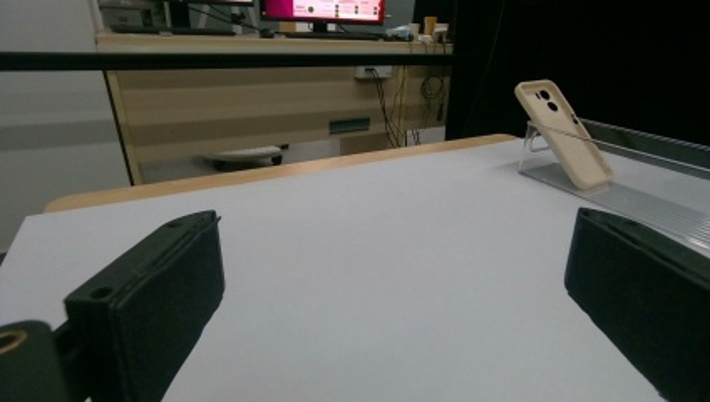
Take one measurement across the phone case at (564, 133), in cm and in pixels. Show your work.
Physical size ~ 17.0 cm
Opposite edges: (530, 82), (599, 185)
Size in pixels = sqrt((599 - 530)**2 + (185 - 82)**2) = 124 px
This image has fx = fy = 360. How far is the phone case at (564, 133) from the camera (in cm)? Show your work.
Distance from the camera = focal length * physical size / size in pixels = 360 * 17.0 / 124 = 49.4 cm
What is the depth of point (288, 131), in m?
1.560
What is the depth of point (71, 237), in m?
0.321
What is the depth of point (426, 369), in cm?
21.1
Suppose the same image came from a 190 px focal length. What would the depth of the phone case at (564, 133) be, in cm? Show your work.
Distance from the camera = focal length * physical size / size in pixels = 190 * 17.0 / 124 = 26.0 cm
